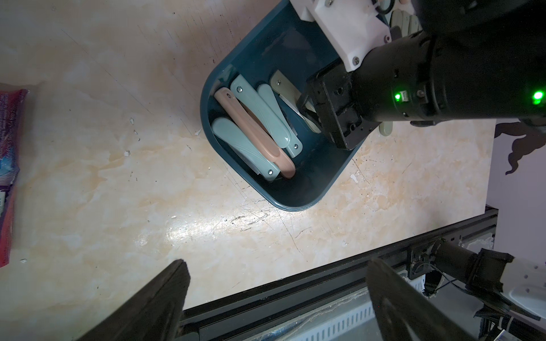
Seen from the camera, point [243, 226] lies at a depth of 251 mm.
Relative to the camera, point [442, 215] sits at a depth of 451 mm.
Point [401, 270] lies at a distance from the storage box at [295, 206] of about 355 mm.
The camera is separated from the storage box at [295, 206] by 203 mm.
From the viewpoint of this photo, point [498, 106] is 97 mm away.
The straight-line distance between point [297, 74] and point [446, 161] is 416 mm.
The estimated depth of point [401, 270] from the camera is 400 mm.
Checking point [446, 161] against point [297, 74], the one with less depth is point [297, 74].
